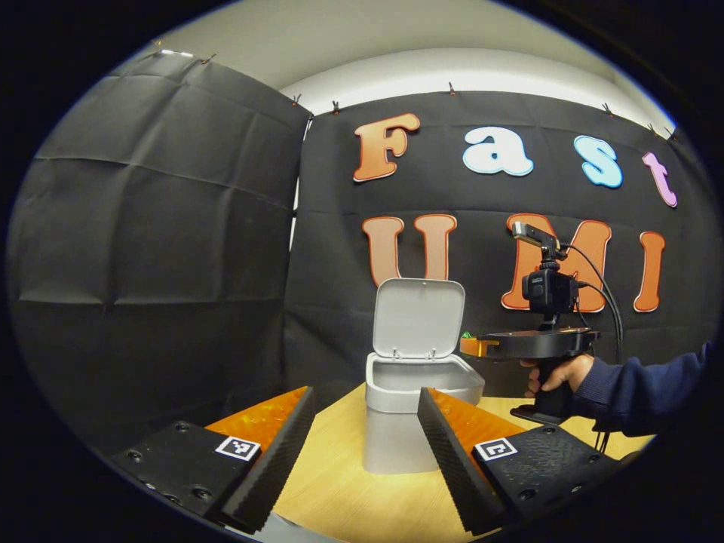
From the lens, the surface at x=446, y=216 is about 68.7 centimeters away.
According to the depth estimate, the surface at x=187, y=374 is 51.0 centimeters from the camera.
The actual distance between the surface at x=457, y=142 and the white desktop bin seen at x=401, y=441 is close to 103.4 centimeters.
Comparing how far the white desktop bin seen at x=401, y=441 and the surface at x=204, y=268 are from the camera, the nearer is the white desktop bin seen at x=401, y=441.
